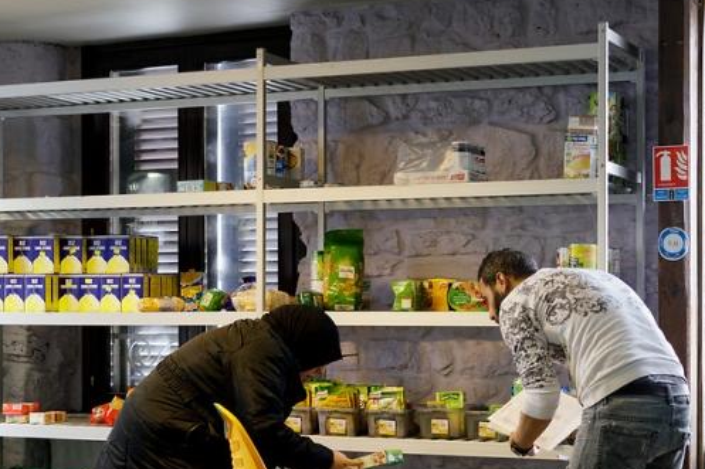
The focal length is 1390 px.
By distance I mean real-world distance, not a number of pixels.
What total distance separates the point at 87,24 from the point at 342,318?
7.58 ft

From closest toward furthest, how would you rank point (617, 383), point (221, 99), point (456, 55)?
1. point (617, 383)
2. point (456, 55)
3. point (221, 99)

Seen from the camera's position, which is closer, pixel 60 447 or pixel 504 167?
pixel 504 167

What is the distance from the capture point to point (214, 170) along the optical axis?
7277mm

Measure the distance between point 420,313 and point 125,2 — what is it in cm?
213

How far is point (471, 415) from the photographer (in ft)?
18.8

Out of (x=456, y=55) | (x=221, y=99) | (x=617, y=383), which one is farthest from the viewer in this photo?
(x=221, y=99)

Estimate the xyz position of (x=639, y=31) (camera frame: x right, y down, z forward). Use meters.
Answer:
(1.23, -0.87, 6.09)

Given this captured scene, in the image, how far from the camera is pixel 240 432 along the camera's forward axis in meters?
4.27

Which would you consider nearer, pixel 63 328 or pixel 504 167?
pixel 504 167

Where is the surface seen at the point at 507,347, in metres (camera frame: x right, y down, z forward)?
(0.69, 0.50, 6.18)

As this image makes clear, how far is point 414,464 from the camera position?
6.31 m

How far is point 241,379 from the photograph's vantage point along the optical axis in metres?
4.72

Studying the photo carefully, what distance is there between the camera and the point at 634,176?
5.88m

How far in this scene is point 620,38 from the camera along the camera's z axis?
567 cm

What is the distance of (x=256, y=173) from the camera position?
243 inches

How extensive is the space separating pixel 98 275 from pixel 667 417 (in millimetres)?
2937

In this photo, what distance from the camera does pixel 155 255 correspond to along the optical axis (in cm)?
658

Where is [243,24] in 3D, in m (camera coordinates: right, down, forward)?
(-0.56, -1.06, 7.14)

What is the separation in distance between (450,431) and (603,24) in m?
1.73

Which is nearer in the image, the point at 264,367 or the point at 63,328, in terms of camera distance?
the point at 264,367

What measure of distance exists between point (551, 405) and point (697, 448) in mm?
1452

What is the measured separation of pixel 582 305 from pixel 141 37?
372cm
